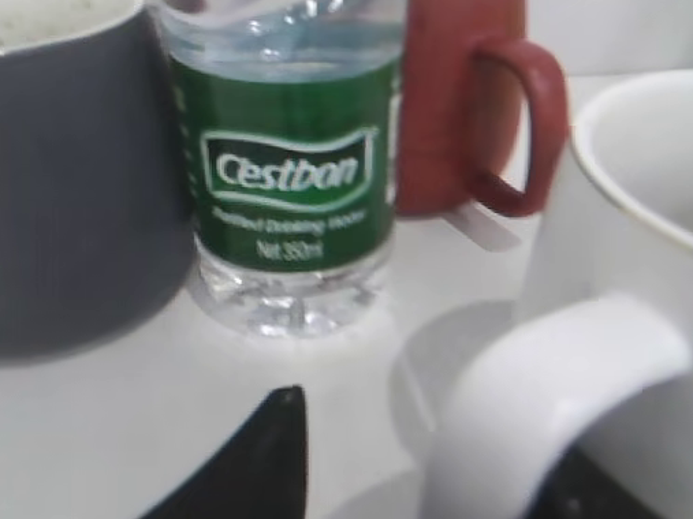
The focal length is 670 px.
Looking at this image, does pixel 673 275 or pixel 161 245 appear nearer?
pixel 673 275

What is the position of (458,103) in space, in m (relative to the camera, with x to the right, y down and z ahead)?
(0.037, -0.052, 0.222)

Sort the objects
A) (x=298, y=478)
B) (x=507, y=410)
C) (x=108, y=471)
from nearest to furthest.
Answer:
1. (x=507, y=410)
2. (x=298, y=478)
3. (x=108, y=471)

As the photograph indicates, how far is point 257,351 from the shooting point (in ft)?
0.625

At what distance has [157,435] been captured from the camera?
0.166 metres

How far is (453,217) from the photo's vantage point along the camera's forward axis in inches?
9.83

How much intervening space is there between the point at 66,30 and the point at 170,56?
0.065m

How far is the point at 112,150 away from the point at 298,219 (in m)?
0.047

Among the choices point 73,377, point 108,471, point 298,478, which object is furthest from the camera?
point 73,377

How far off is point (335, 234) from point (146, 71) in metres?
0.062

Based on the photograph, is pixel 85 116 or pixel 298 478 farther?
pixel 85 116

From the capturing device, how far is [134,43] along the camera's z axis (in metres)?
0.169

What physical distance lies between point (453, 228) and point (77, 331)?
0.129m

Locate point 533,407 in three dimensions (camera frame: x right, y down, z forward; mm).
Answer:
(25, 20, 88)

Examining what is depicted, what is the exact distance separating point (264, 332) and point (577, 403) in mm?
120

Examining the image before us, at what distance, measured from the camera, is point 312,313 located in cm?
18.9

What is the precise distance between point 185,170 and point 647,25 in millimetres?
300

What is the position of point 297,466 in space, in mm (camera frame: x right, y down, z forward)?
(-8, 33, 109)

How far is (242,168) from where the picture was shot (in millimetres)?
162

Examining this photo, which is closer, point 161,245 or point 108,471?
point 108,471

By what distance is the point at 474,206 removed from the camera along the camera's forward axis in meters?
0.256

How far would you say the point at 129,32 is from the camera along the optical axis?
0.548 feet

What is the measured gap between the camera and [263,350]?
190 millimetres
